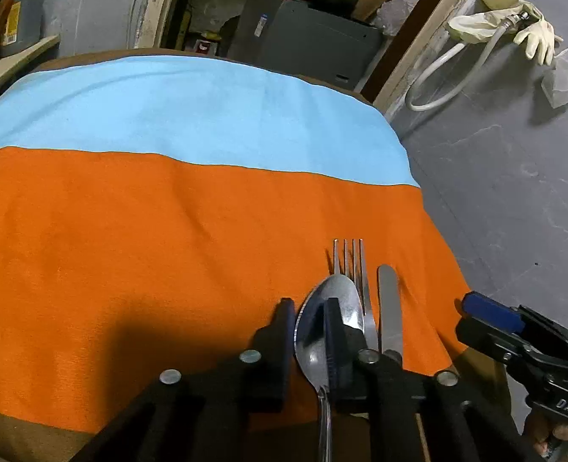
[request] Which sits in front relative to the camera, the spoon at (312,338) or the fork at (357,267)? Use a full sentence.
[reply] The nearer to the camera, of the spoon at (312,338) and the fork at (357,267), is the spoon.
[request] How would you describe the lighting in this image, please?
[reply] Fairly bright, with soft shadows.
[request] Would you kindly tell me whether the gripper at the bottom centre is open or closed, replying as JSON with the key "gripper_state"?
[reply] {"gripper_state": "open"}
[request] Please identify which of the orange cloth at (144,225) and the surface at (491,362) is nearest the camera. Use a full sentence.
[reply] Of the two, the orange cloth at (144,225) and the surface at (491,362), the one nearest the camera is the orange cloth at (144,225).
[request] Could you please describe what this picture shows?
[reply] A black robotic gripper is positioned at a spoon beside a fork and a knife on a table covered with orange and light blue cloth, with another dark gripper-like device at the right edge.
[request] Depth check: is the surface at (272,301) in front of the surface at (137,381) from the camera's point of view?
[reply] nope
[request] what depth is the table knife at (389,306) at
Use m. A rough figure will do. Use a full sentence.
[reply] The image puts the table knife at (389,306) at a depth of 0.15 metres.
